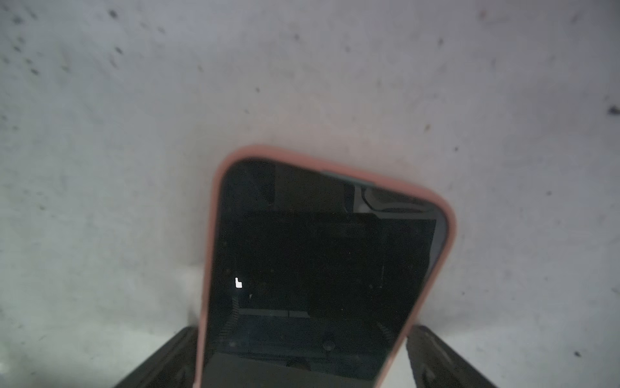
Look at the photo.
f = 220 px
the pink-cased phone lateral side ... Left.
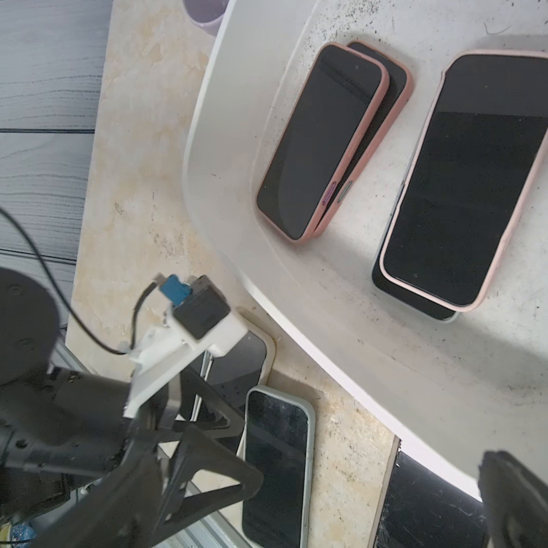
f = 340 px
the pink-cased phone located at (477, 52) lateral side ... Right.
